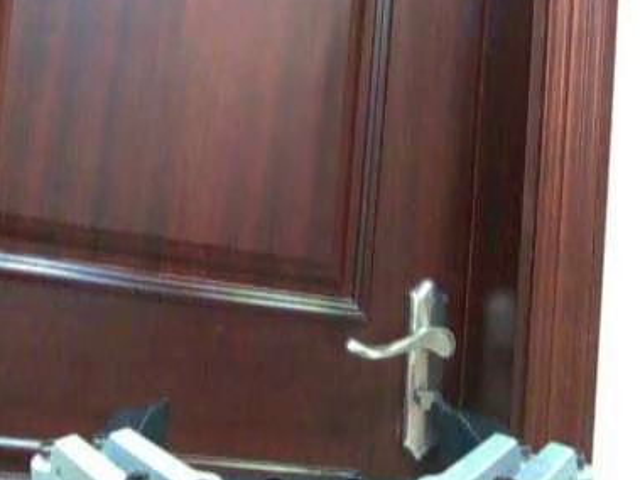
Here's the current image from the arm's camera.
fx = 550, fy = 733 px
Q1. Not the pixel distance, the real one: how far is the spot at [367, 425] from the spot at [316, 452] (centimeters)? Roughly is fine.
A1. 6 cm

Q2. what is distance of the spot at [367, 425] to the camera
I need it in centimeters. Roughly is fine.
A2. 58 cm

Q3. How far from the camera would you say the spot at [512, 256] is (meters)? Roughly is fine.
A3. 0.55 m

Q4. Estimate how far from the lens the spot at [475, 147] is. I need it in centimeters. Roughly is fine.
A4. 61 cm

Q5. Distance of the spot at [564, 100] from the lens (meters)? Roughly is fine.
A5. 0.53 m

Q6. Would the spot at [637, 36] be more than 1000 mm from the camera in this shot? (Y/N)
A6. N

